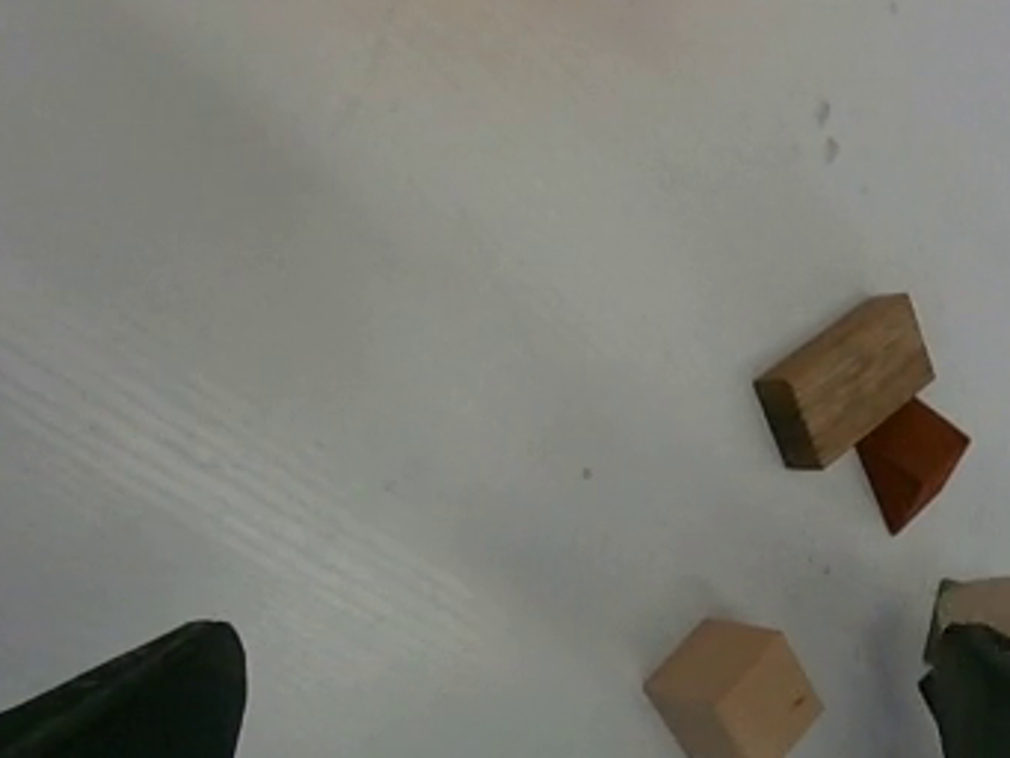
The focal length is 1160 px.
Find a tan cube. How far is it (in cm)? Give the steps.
Pixel: (730, 694)
Edge pixels: (683, 643), (790, 750)
Size in the image = √((790 − 683)² + (750 − 643)²) = 151 px
Physical size ≈ 4.0 cm
Depth = focal length × physical size ÷ size in the image = 1160 × 4.0 ÷ 151 = 30.7 cm
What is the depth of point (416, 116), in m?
0.262
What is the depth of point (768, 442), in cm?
33.5
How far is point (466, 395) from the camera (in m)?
0.274
